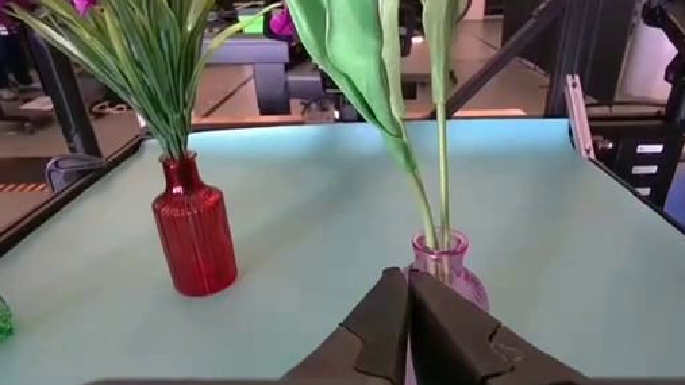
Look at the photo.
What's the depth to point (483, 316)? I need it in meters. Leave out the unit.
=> 0.076
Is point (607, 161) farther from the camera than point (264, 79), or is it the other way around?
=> point (264, 79)
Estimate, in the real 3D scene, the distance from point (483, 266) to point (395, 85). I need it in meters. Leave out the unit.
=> 0.256
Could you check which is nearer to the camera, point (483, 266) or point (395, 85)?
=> point (395, 85)
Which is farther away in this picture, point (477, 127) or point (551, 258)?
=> point (477, 127)
